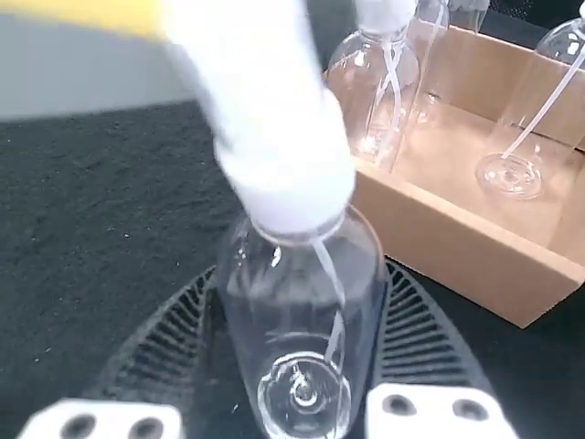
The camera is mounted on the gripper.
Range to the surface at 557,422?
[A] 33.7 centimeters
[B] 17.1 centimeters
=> B
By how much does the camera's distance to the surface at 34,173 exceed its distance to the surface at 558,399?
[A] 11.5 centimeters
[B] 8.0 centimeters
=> B
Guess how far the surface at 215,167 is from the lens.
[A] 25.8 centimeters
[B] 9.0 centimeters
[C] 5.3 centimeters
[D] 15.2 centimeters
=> A
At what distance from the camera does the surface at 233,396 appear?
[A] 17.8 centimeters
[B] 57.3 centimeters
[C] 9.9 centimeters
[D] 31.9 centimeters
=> A
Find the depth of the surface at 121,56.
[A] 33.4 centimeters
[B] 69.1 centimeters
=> A
